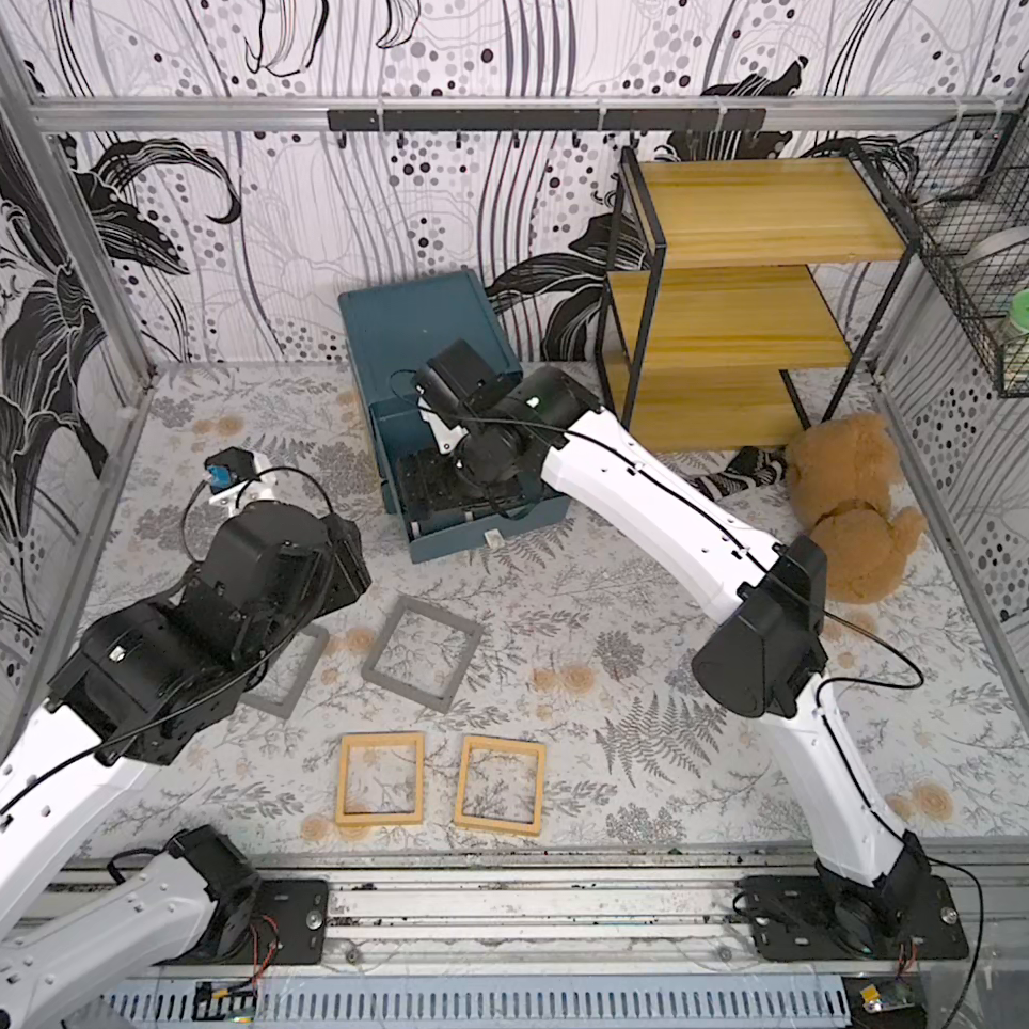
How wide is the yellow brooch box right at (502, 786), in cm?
9.3
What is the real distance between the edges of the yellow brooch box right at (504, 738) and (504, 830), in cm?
9.1
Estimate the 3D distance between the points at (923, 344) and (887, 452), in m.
0.315
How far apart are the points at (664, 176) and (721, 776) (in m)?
0.719
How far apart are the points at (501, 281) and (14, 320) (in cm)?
64.0
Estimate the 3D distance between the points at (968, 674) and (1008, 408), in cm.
34.3
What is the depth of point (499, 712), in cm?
88.6
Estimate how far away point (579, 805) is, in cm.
82.2
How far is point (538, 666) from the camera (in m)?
0.917
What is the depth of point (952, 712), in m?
0.884
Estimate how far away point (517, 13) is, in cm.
87.1
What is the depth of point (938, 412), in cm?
114.4
